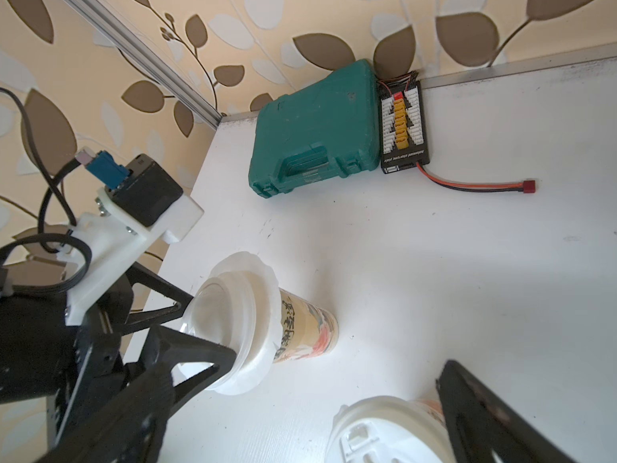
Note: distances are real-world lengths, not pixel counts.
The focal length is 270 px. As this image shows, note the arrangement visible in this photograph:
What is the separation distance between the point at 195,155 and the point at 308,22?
0.488m

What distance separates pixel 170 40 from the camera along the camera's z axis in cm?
57.4

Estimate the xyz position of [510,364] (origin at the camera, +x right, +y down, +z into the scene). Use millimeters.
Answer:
(205, 125, 280)

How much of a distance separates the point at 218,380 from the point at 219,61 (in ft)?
1.986

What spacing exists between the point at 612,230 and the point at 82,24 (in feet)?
2.976

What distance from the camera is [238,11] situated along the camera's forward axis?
458 millimetres

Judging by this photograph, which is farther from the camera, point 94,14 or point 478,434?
point 94,14

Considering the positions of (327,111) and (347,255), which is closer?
(347,255)

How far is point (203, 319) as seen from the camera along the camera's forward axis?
0.233m

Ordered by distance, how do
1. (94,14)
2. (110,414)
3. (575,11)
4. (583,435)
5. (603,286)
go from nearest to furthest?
(110,414)
(583,435)
(603,286)
(575,11)
(94,14)

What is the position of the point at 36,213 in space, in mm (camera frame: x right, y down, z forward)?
(-541, -34, 514)

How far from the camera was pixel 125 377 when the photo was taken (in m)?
0.149

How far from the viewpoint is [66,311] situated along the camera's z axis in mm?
149

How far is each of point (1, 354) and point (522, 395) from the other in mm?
399

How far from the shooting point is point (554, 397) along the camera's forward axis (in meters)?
0.257

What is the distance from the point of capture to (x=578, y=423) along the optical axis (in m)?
0.245

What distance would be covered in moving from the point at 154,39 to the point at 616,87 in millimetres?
788

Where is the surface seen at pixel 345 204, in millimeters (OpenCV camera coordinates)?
(61, -43, 444)

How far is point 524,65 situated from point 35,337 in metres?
0.579

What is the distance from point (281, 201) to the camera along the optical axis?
0.521m

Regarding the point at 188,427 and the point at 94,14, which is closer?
the point at 188,427

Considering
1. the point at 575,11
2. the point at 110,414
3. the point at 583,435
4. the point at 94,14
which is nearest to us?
the point at 110,414

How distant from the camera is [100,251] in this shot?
5.88 inches
